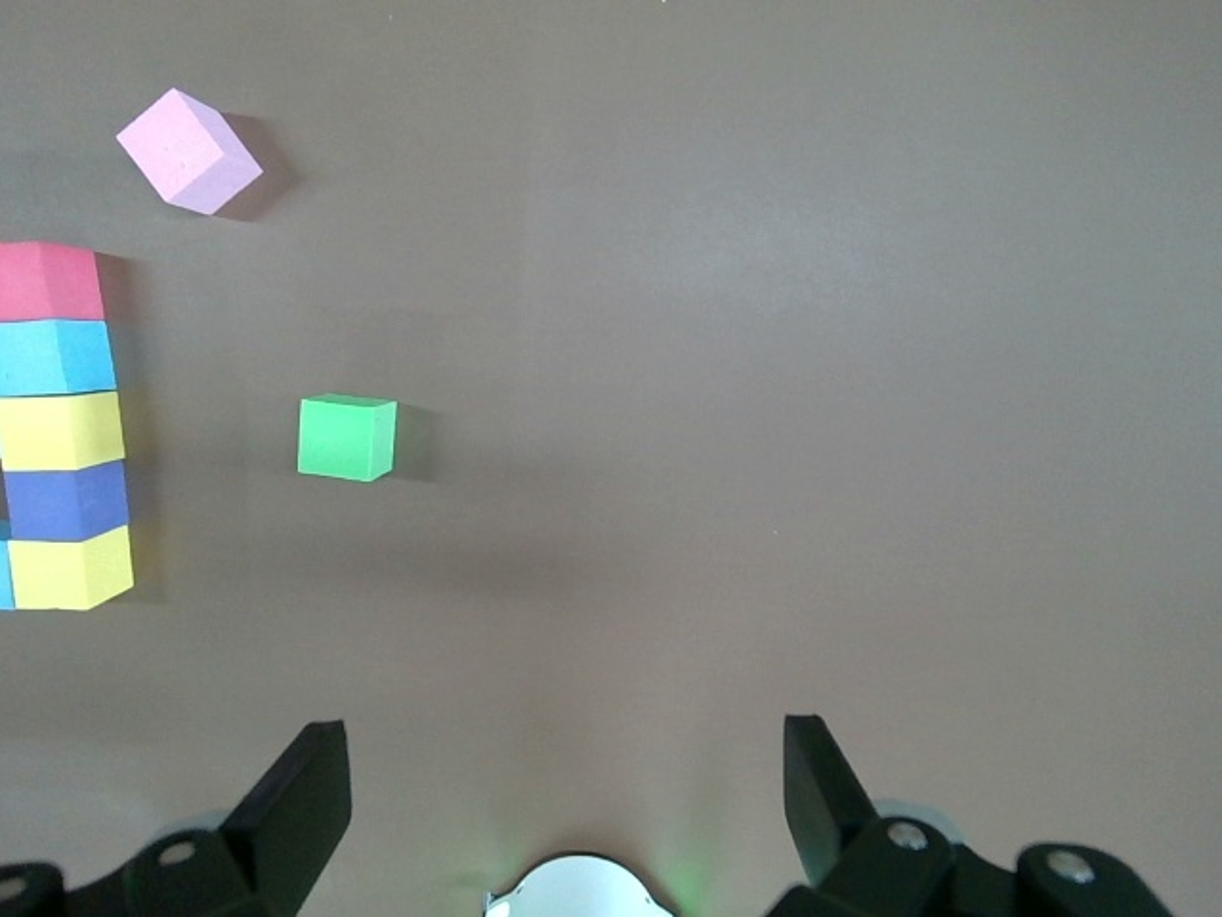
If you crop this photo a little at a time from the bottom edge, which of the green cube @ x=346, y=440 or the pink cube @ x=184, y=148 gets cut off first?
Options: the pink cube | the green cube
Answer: the green cube
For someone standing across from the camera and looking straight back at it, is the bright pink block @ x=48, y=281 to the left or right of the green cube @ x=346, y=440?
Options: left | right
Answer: right
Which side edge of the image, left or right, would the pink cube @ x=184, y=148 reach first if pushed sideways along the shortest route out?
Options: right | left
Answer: left
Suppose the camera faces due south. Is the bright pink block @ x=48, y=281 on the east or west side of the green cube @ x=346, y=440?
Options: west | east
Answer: east
